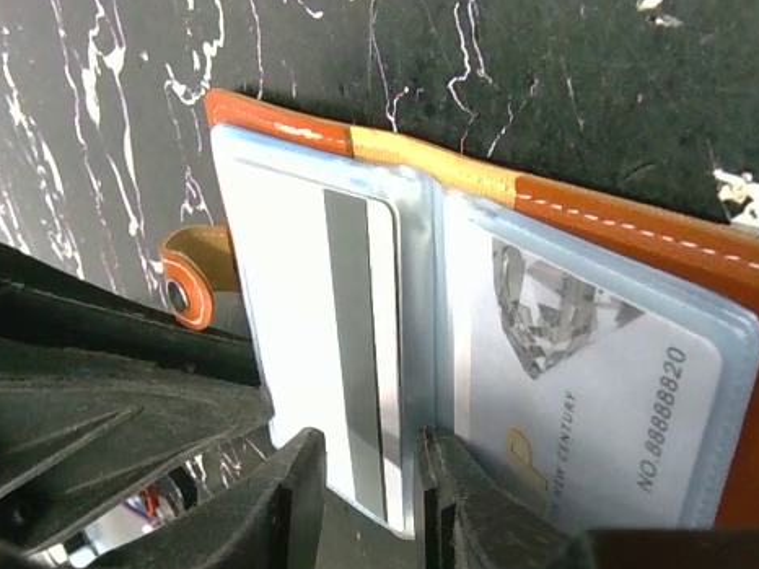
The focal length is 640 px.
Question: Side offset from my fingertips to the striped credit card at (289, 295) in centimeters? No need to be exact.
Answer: Just about 2 cm left.

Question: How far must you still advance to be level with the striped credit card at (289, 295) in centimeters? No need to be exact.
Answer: 3 cm.

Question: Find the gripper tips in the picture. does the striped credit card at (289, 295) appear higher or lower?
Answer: In the picture, the striped credit card at (289, 295) appears higher than the gripper tips.

